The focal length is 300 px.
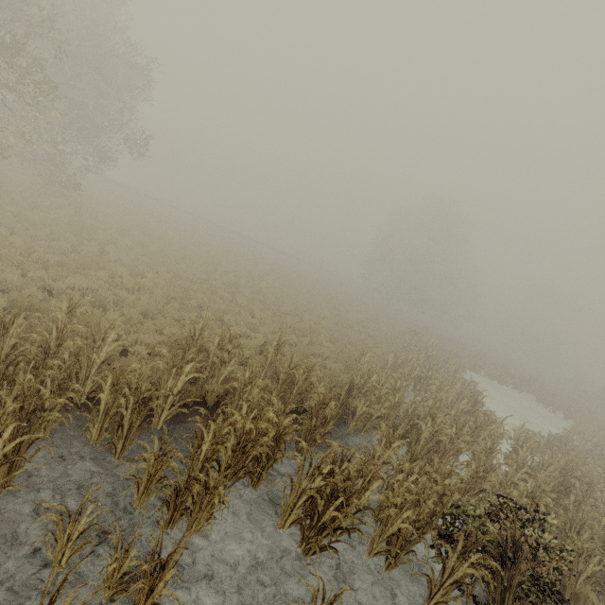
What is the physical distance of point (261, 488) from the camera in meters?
6.22

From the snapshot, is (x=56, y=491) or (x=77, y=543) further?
(x=56, y=491)

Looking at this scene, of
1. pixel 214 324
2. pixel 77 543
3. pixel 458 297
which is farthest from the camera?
pixel 458 297

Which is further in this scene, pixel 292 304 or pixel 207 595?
pixel 292 304

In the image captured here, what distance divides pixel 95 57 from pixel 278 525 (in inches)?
1023

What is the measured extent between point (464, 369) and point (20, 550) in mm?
22510

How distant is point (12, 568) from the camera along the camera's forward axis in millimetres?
3645

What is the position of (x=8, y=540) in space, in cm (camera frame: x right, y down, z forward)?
(-375, 303, 385)

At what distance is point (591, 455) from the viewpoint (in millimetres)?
16859

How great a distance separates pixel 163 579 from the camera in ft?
10.4

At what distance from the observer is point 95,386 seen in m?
6.18

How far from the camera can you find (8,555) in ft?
12.2

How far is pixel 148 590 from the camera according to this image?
3.18 metres

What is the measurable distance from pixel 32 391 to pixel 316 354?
1037 centimetres

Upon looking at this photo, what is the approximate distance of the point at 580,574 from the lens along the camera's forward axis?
6.62 m

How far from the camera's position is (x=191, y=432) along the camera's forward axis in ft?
22.1

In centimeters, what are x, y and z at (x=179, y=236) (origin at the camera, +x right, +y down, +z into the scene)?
(-1021, -544, 2505)

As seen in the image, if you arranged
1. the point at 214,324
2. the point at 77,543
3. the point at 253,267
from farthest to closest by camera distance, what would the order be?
the point at 253,267
the point at 214,324
the point at 77,543

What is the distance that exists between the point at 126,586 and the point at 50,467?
221 cm

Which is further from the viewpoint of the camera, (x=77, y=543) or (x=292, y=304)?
(x=292, y=304)

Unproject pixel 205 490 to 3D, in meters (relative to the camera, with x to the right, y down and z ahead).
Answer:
(-1.54, 2.97, 4.79)
